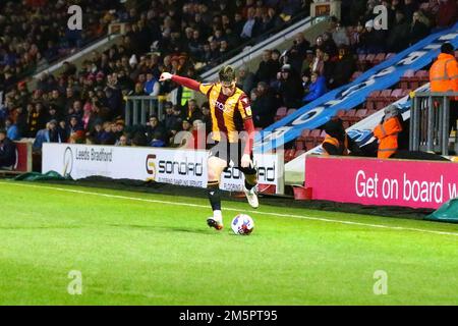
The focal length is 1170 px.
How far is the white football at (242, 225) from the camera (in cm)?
1482.8
